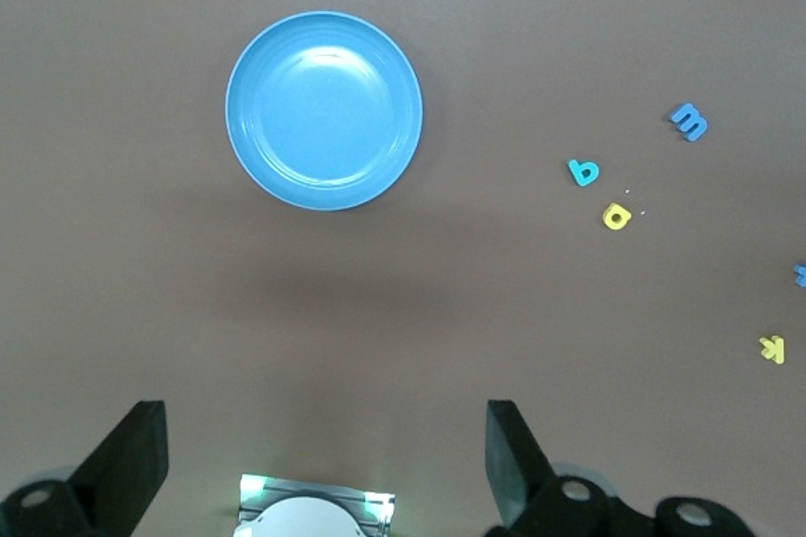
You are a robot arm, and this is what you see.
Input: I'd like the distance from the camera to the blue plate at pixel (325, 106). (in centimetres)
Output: Close to 56.1 centimetres.
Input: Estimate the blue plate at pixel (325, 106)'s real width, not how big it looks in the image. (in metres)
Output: Around 0.196 metres across.
